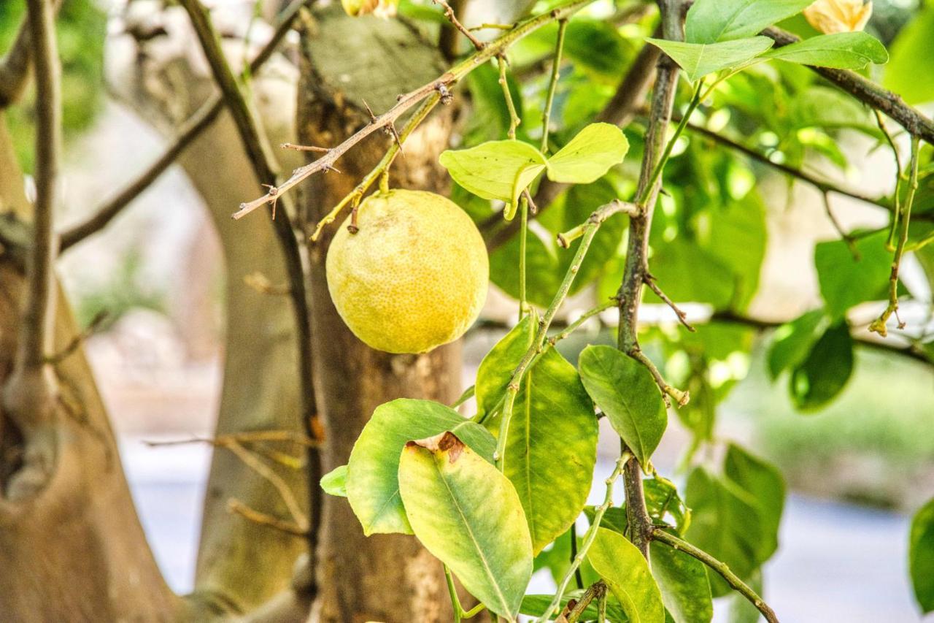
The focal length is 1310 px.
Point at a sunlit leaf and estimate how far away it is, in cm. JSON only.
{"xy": [468, 518], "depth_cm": 52.1}
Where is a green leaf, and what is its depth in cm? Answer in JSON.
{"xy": [551, 447], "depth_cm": 58.0}
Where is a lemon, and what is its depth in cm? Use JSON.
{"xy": [408, 272], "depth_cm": 57.9}
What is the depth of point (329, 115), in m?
0.797
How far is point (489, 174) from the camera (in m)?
0.538
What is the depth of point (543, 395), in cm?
58.2
